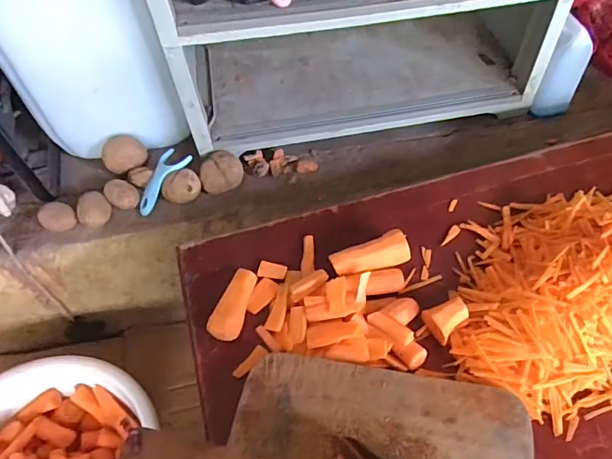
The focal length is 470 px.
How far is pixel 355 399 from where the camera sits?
481mm

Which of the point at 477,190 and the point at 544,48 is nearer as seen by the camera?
the point at 477,190

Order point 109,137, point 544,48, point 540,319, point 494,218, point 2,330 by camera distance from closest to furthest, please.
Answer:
1. point 540,319
2. point 494,218
3. point 544,48
4. point 109,137
5. point 2,330

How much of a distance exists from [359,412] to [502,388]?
152mm

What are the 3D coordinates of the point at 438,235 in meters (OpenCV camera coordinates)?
(0.180, 0.008, 0.619)

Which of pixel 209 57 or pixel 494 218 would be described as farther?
pixel 209 57

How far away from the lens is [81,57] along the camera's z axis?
72.0 centimetres

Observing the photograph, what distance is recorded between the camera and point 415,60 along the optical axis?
0.893 meters

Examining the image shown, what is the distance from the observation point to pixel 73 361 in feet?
2.825

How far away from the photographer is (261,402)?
0.486 m

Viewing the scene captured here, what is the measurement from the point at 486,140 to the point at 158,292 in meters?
0.674

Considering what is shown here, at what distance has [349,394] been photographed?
0.485m

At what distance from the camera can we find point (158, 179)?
0.771 m

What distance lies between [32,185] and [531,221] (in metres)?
0.736

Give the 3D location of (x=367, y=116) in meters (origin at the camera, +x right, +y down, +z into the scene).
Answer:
(0.112, -0.204, 0.834)

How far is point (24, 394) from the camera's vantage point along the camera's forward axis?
0.849 m

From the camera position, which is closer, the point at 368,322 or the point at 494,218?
the point at 368,322

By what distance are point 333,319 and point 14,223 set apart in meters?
0.575

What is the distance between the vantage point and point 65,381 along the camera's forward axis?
868 mm

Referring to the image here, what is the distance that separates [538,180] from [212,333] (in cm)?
50.6

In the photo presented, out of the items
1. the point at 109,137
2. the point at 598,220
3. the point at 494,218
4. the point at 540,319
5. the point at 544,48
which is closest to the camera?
the point at 540,319

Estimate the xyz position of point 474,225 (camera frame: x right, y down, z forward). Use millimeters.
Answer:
(231, -5, 620)

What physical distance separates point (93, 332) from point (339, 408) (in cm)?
67.4
